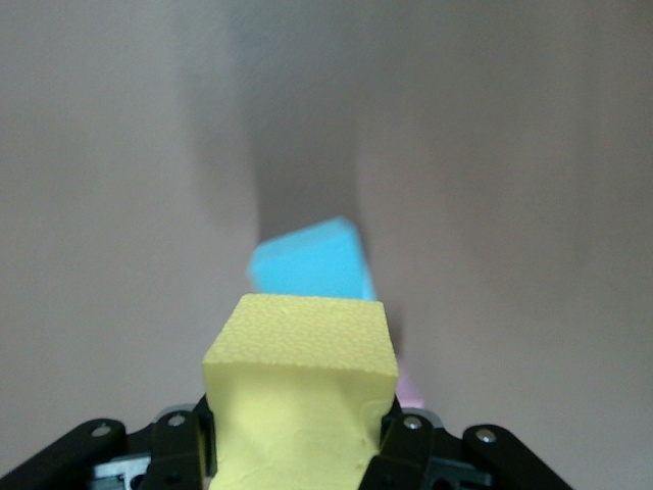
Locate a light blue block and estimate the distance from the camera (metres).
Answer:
[310, 260], 0.214 metres

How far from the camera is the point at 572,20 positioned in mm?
261

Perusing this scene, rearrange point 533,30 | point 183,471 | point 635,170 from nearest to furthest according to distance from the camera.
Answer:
1. point 183,471
2. point 533,30
3. point 635,170

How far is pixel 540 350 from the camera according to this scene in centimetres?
31.0

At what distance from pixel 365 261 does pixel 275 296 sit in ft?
0.39

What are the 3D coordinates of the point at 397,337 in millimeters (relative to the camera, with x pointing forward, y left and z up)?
(293, -50, -65)

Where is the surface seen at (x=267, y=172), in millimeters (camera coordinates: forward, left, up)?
(259, 40, 50)

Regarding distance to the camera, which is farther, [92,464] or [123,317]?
[123,317]

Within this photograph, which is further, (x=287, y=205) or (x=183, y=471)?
(x=287, y=205)

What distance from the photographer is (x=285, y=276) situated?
8.43 inches

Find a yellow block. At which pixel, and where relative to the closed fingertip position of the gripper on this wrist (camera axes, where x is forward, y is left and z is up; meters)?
[301,394], offset (-0.044, -0.002, 0.018)

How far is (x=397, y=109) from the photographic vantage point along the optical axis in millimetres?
260

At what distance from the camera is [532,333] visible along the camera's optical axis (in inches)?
12.06

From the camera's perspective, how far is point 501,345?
305 millimetres

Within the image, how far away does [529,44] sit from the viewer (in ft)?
0.86

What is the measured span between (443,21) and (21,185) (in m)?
0.28

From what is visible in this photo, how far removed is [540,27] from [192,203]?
0.26 meters

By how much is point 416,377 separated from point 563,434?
145 millimetres

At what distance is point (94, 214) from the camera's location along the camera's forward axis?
0.25 m
